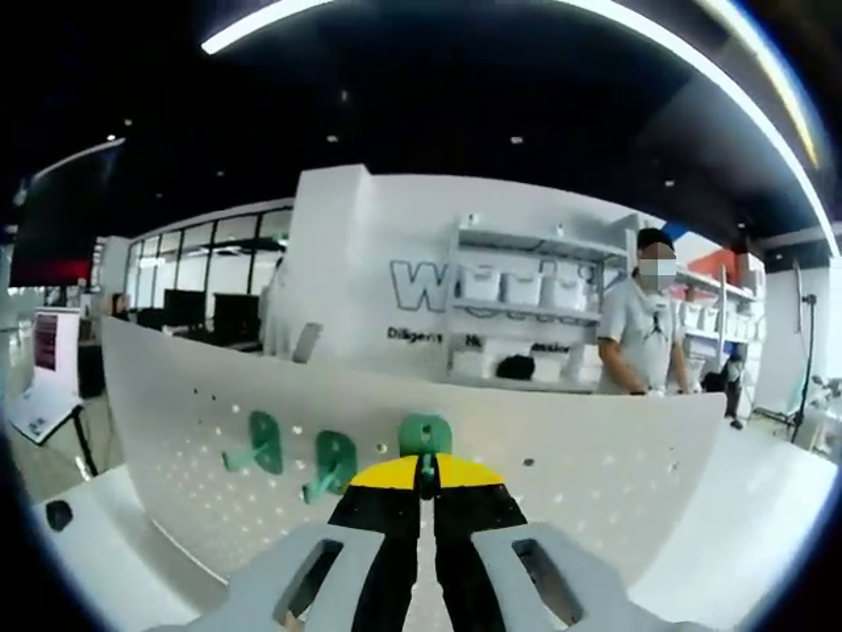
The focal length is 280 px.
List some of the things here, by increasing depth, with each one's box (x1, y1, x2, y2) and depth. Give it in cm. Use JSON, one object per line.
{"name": "white storage bin", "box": [541, 276, 588, 311], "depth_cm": 189.4}
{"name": "white storage bin", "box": [460, 266, 501, 302], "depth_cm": 194.6}
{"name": "white storage bin", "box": [503, 273, 541, 307], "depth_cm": 194.8}
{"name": "white storage bin", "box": [533, 353, 567, 383], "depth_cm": 206.7}
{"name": "black bag", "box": [496, 356, 535, 381], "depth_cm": 207.4}
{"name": "white storage bin", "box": [453, 350, 495, 378], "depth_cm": 212.8}
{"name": "metal shelving rack", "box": [441, 223, 634, 392], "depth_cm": 218.6}
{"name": "black computer monitor", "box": [213, 294, 259, 341], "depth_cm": 269.6}

